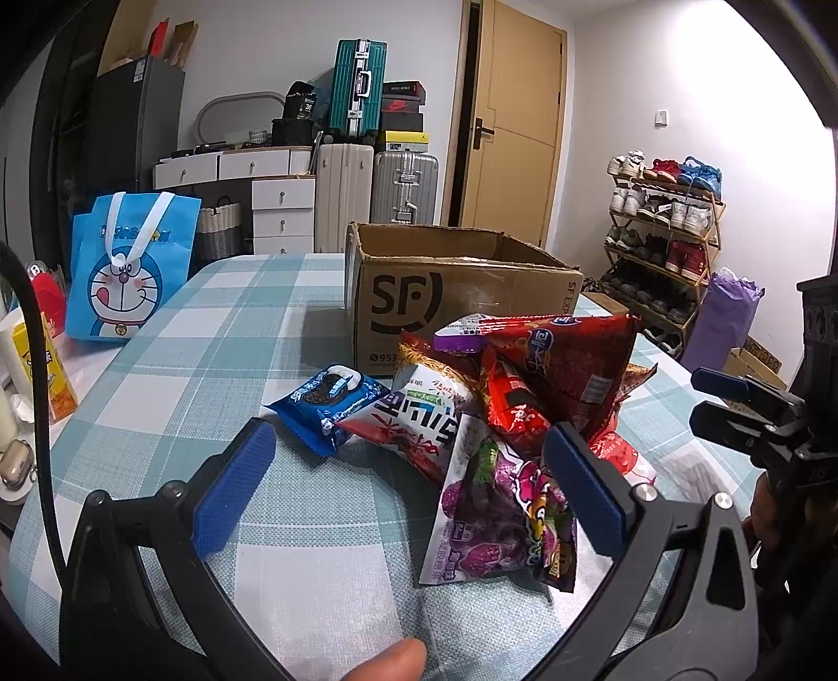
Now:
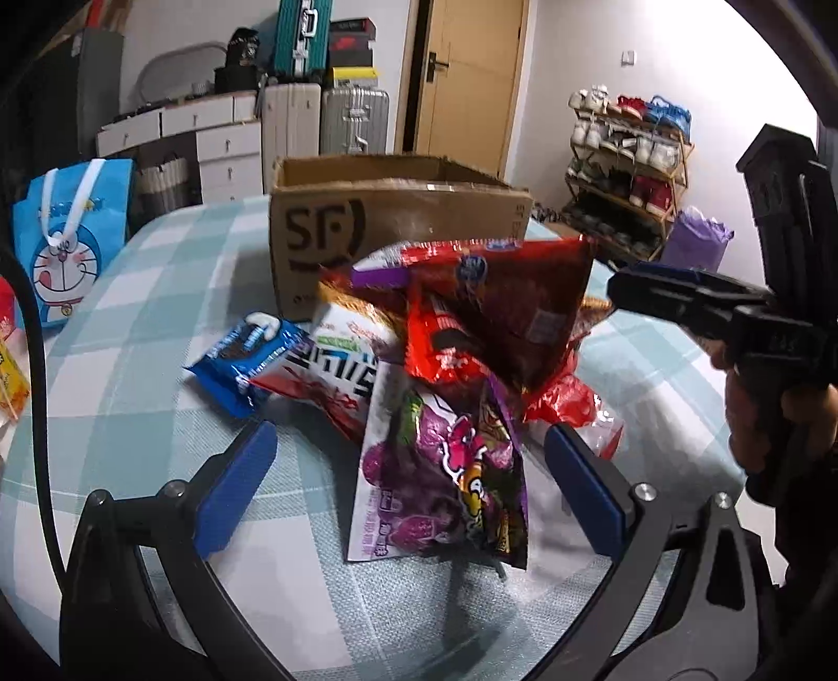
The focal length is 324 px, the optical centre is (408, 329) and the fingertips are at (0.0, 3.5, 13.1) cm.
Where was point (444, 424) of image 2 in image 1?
[512, 467]
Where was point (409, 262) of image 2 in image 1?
[485, 331]
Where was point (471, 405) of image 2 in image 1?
[533, 453]
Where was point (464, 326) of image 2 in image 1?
[531, 387]
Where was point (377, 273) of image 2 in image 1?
[455, 339]
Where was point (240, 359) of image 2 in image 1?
[324, 404]
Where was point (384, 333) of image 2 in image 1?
[462, 391]
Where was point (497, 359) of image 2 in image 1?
[555, 417]
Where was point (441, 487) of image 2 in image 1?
[511, 517]
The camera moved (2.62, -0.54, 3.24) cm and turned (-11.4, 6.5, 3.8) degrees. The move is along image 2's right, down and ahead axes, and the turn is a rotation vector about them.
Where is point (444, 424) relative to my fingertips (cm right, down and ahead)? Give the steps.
Match in image 1: (512, 467)
Lens distortion: too large to triangulate
Depth ≈ 13.3 cm
Right of the camera = (x - centre x) · depth / focal length = (444 - 408) · 13.3 / 324 = 1.5 cm
Down from the camera = (y - centre y) · depth / focal length = (424 - 329) · 13.3 / 324 = 3.9 cm
Offset = (right, down, depth) - fingertips = (1.5, 3.9, 13.3) - (0.0, 3.5, 13.1) = (1.5, 0.4, 0.2) cm
If I closed now, would that point be between the fingertips? yes
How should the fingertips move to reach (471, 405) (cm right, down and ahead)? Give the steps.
Match in image 1: (533, 453)
Lens distortion: too large to triangulate
Depth ≈ 14.0 cm
Right of the camera = (x - centre x) · depth / focal length = (471 - 408) · 14.0 / 324 = 2.7 cm
Down from the camera = (y - centre y) · depth / focal length = (405 - 329) · 14.0 / 324 = 3.3 cm
Offset = (right, down, depth) - fingertips = (2.7, 3.3, 14.0) - (0.0, 3.5, 13.1) = (2.7, -0.2, 0.9) cm
If I closed now, would that point be between the fingertips? maybe
